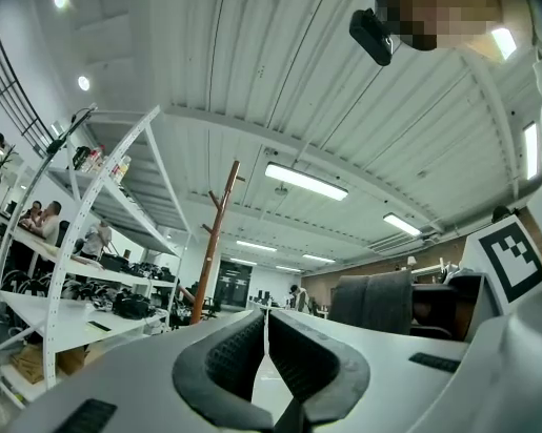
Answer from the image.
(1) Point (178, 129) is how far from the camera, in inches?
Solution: 74.3 inches
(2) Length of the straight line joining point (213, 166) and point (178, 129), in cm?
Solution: 79.6 centimeters
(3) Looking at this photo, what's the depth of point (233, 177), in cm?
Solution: 76.1 centimeters
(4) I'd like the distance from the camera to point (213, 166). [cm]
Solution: 251.8 centimeters
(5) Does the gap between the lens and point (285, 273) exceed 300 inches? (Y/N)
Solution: N
